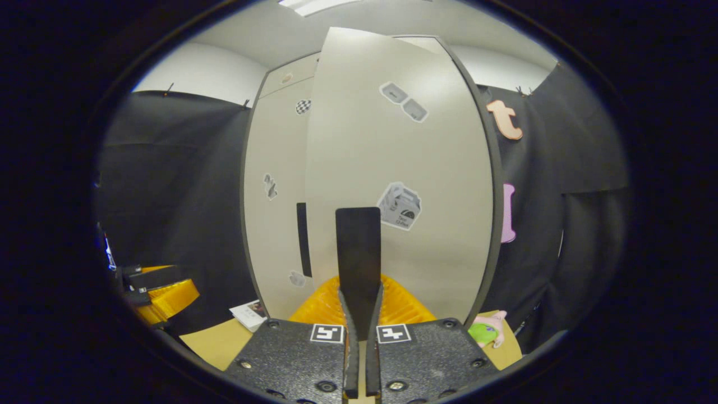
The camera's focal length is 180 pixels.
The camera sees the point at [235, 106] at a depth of 821 mm.
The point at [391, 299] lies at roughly 99 mm from the camera.
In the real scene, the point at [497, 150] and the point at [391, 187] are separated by 177 mm, point to point.
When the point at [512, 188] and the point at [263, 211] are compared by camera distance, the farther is the point at [512, 188].
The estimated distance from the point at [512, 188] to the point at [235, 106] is 1713 mm.
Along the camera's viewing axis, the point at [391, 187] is 210 mm out.
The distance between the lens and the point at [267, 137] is 343 mm.
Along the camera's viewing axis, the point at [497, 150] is 195 mm out.
